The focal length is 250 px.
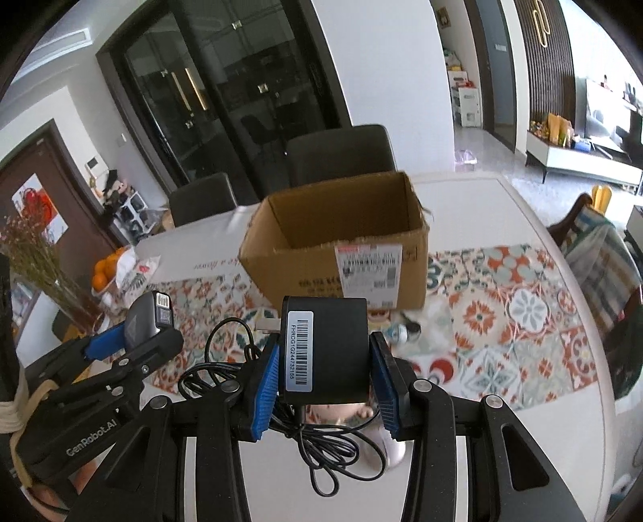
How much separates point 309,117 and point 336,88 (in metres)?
0.284

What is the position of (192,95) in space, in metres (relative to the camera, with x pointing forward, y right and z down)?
(1.149, -0.888, -1.214)

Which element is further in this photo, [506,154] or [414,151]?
[506,154]

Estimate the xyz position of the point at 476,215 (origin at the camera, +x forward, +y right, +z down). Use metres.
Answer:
(0.431, 0.312, -0.126)

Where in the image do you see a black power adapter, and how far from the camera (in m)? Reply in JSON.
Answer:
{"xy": [325, 345], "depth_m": 0.105}

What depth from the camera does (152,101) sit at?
1.141 m

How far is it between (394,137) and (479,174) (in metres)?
0.848

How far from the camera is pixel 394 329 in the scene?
0.307 m

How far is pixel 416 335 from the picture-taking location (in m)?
0.316

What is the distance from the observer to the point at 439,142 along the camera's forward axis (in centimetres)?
116.9

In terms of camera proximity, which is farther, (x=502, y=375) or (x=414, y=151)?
(x=414, y=151)

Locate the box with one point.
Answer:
[338,241]

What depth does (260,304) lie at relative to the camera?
438mm

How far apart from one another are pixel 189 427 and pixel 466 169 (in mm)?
1974

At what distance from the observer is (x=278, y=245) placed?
0.416m

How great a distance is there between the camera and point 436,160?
1.260m

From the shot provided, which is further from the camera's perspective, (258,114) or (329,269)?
(258,114)

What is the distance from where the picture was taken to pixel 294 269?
0.306 metres

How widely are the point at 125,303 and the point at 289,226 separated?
1.763 ft
